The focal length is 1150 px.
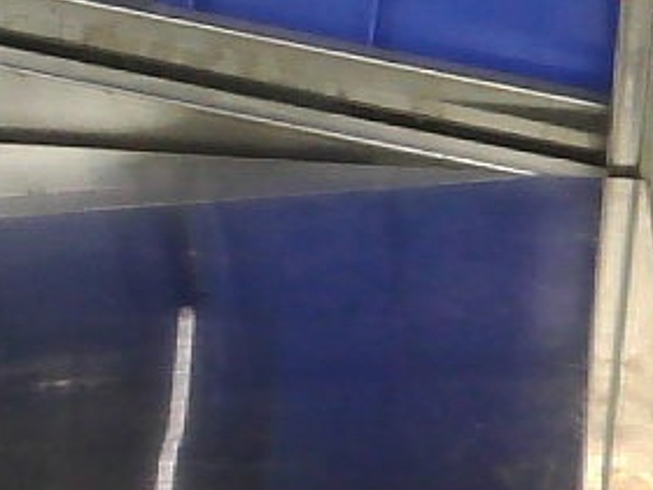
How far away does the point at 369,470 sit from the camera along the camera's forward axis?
0.35 metres

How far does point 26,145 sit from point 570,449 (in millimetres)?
359

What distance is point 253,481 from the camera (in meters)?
0.34

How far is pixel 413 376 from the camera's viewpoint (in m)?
0.40

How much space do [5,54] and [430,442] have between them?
365 millimetres

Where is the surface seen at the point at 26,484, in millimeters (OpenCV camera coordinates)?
(-84, 68, 345)

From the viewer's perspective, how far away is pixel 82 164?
1.938 feet

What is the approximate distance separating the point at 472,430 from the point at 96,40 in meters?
0.35

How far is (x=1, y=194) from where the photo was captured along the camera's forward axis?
556mm

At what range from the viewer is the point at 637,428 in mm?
367

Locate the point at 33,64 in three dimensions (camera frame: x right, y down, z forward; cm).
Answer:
(-14.6, -9.1, 62.3)

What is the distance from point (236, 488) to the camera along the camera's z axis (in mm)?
340

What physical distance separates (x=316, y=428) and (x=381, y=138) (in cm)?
25.8

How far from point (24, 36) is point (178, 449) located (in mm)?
343

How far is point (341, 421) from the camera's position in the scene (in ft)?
1.23

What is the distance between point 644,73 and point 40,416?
339mm

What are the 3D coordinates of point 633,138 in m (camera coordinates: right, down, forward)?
(0.155, -0.055, 0.577)

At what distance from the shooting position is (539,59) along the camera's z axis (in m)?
0.62
